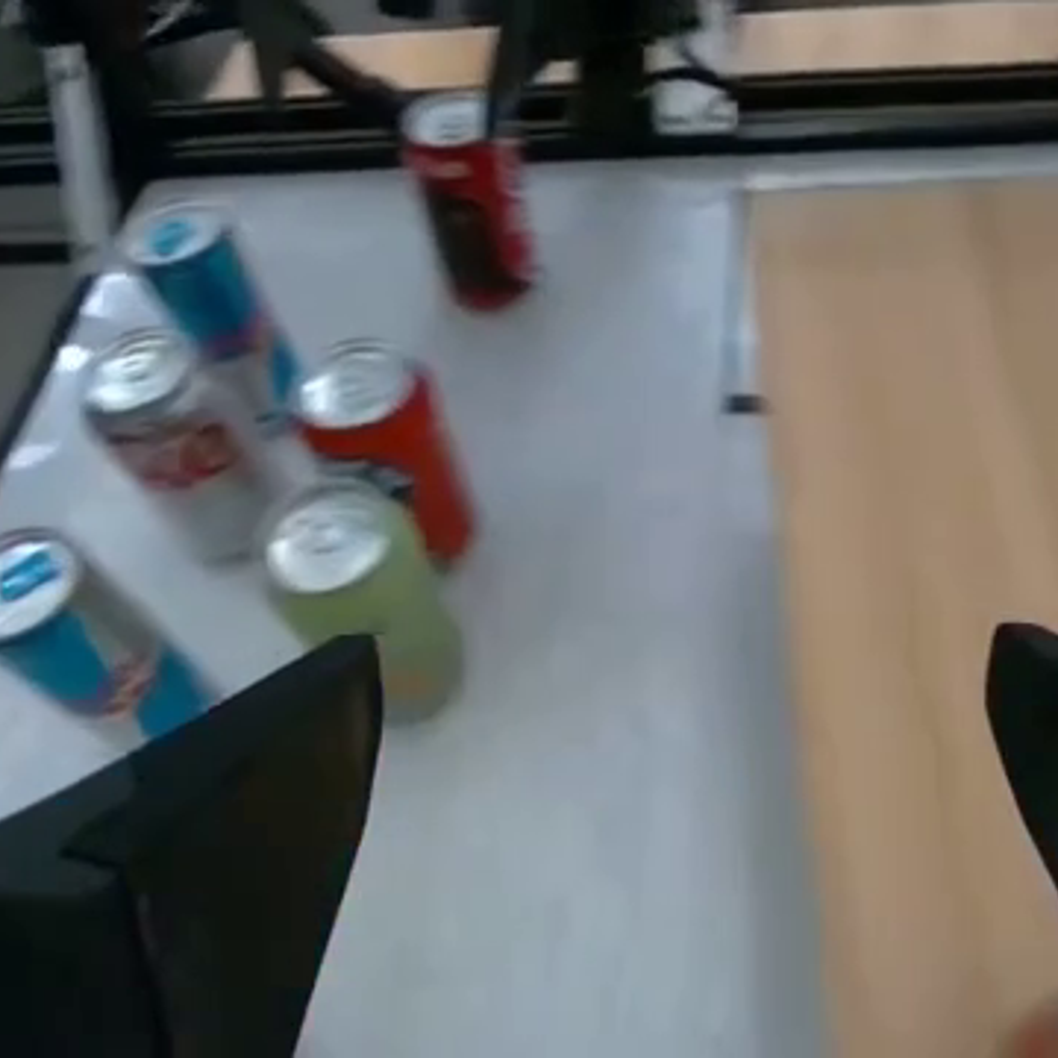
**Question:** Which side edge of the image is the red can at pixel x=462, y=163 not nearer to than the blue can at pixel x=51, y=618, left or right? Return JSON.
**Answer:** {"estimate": "left"}

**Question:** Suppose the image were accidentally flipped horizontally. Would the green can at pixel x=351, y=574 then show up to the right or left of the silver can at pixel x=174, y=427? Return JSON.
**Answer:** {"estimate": "left"}

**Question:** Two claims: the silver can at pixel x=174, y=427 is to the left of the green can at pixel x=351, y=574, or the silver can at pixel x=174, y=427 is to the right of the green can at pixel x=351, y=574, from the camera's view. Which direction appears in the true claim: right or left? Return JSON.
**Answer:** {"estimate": "left"}

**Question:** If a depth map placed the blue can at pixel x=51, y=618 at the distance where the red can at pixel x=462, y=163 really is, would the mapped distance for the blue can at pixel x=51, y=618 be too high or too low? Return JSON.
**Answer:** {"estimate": "too high"}

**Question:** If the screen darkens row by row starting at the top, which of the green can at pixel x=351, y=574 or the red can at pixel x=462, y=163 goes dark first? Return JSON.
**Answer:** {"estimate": "the red can"}

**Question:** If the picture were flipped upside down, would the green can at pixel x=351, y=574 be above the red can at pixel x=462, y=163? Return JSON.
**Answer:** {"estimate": "yes"}

